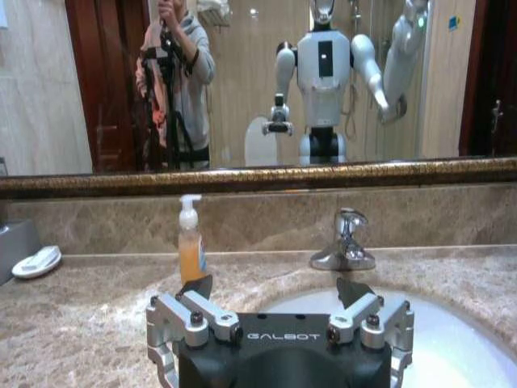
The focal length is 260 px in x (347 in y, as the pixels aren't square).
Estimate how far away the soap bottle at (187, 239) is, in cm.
52.0
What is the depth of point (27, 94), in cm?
86.6
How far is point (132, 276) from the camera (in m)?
0.561
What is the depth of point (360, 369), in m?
0.100
